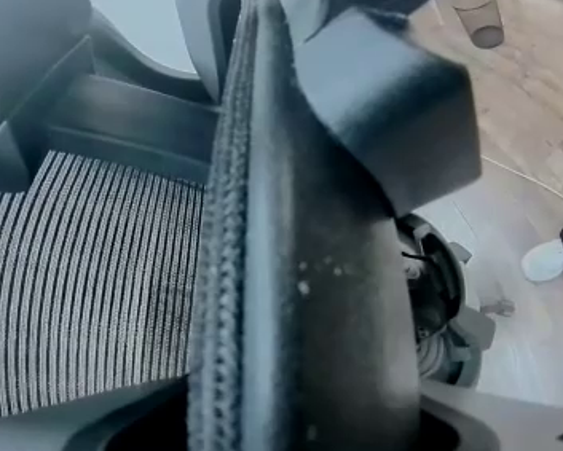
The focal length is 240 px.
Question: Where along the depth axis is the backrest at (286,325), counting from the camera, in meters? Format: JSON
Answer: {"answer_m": 0.05}

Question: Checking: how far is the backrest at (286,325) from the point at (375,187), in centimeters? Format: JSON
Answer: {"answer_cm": 6}

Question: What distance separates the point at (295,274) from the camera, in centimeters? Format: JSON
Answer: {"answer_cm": 6}

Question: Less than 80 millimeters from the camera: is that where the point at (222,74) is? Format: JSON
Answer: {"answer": false}

